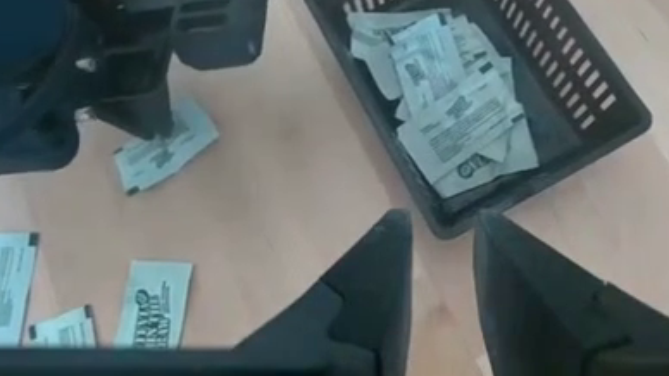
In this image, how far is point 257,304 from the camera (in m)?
0.307

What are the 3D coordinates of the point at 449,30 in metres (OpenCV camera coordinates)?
(0.063, -0.086, 0.298)

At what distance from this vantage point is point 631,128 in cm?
23.9

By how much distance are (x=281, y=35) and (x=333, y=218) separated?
0.117 metres

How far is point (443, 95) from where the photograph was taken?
11.53 inches

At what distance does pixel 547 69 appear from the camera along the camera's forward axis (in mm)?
293

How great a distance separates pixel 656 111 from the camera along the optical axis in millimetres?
292

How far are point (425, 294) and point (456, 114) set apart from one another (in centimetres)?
9.5

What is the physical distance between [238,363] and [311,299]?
0.109 feet

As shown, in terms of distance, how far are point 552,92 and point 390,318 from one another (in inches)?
10.48

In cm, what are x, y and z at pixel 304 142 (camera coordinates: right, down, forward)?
(-1.6, -2.6, 32.2)

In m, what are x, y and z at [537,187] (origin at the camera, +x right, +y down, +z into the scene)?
(0.090, 0.000, 0.242)

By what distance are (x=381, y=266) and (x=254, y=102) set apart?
0.268m

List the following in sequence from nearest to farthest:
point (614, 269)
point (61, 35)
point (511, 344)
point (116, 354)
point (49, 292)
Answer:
point (116, 354) < point (511, 344) < point (61, 35) < point (614, 269) < point (49, 292)

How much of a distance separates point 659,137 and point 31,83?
0.293 metres

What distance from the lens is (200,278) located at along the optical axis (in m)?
0.315

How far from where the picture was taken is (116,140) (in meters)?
0.342

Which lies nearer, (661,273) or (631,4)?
(661,273)

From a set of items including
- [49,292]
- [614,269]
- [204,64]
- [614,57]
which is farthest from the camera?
[49,292]

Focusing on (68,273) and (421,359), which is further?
(68,273)

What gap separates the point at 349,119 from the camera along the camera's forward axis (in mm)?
321

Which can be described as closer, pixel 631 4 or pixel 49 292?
pixel 631 4

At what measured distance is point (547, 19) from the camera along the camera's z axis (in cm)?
27.4
